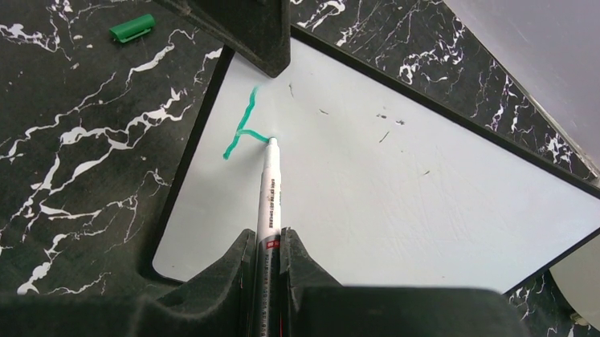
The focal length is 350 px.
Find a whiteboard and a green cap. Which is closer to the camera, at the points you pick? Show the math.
Whiteboard: pixel (422, 209), depth ≈ 23.7 cm
Green cap: pixel (131, 30), depth ≈ 31.6 cm
Comparison: 23.7 < 31.6
Closer to the camera: whiteboard
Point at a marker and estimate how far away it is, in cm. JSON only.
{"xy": [265, 320], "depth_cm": 11.0}
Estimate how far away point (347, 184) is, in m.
0.221
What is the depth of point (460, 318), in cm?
3.2
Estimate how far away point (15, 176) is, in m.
0.266
